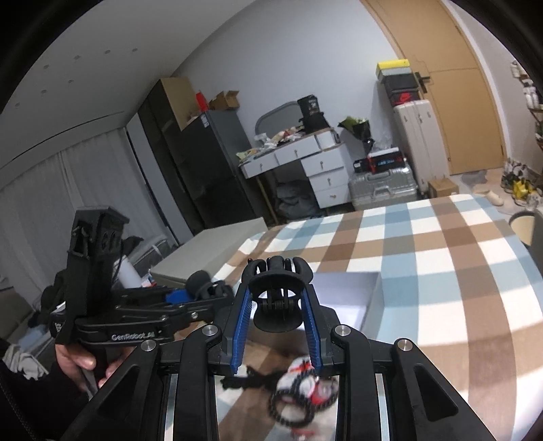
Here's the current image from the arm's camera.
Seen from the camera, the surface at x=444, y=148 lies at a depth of 1.04m.
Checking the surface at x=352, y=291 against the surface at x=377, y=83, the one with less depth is the surface at x=352, y=291.
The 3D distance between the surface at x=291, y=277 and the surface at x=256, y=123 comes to 2.37m.
